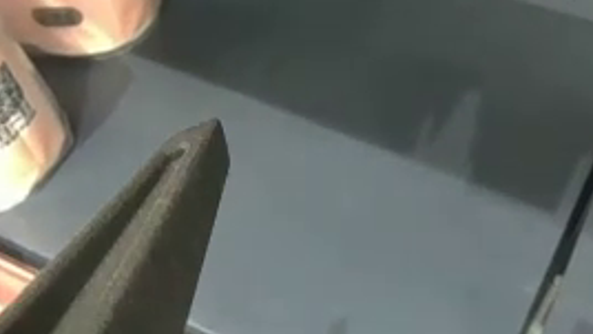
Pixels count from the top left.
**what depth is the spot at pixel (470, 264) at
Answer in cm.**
Approximately 34.8 cm.

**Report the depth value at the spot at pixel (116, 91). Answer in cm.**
The camera is 45.5 cm from the spot at pixel (116, 91).

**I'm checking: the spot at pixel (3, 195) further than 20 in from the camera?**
no

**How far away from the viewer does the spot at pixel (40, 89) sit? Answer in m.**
It's 0.399 m away.

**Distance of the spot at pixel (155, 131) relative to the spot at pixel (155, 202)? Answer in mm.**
Estimated: 327 mm.

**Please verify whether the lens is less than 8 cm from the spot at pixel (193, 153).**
no

